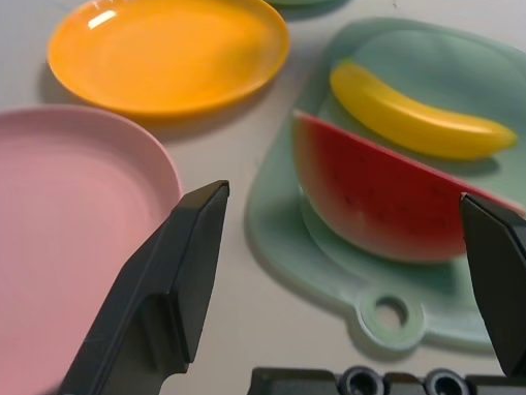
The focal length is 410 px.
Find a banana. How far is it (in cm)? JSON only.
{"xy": [432, 131], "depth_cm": 26.0}
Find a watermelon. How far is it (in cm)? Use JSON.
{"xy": [382, 200], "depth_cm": 20.1}
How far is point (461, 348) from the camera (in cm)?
19.6
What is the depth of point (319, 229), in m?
0.231
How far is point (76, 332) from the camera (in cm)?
19.0
